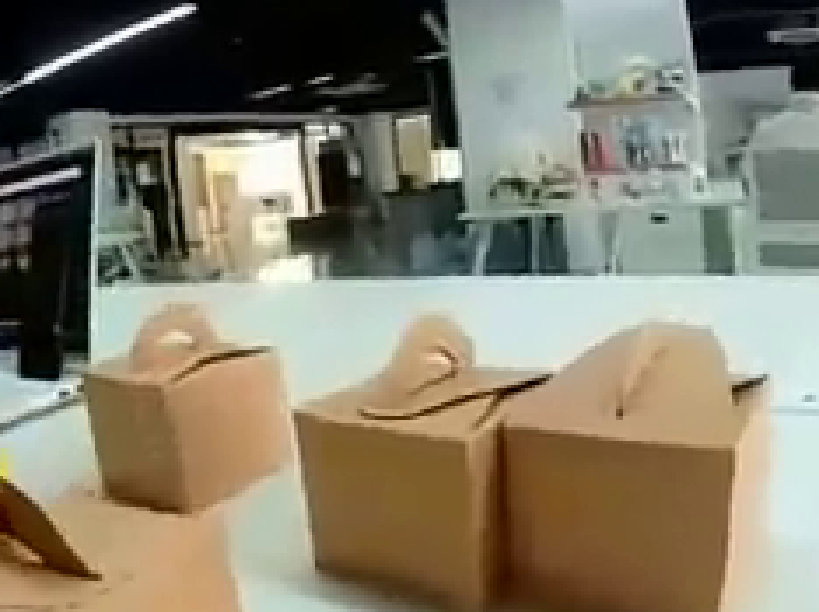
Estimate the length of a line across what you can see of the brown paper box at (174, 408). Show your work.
Actual size ~ 12.7 cm
Opposite edges: (90, 418), (282, 397)
Size in pixels = sqrt((282 - 90)**2 + (418 - 397)**2) = 193 px
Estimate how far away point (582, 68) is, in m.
3.90
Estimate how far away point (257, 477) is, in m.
0.47
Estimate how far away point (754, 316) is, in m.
0.71
